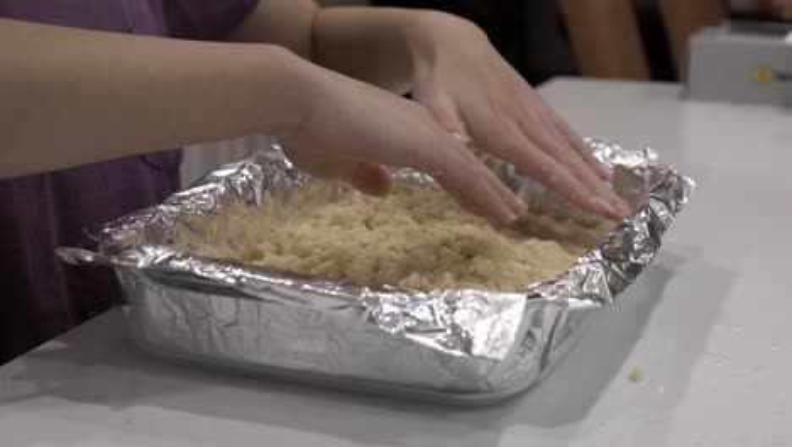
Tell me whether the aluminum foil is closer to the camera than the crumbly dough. Yes
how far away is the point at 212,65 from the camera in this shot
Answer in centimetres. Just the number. 104.2
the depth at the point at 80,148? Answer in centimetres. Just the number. 102.7
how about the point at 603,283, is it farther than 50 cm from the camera Yes
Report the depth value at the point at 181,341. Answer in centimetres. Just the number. 107.0
